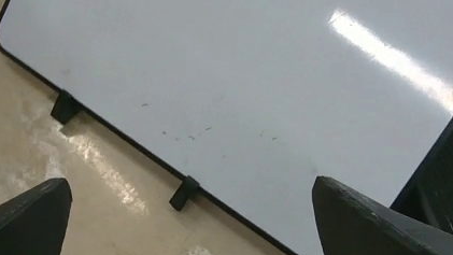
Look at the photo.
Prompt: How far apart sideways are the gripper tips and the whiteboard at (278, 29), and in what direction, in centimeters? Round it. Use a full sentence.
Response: Lining my fingers up with the whiteboard at (278, 29) takes a sideways move of 7 centimeters to the right.

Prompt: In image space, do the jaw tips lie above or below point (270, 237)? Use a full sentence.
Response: In the image, the jaw tips are above point (270, 237).

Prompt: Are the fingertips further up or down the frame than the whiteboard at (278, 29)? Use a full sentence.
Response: In the frame, the fingertips appear further down.

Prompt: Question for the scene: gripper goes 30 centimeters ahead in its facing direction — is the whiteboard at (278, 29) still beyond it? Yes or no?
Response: no

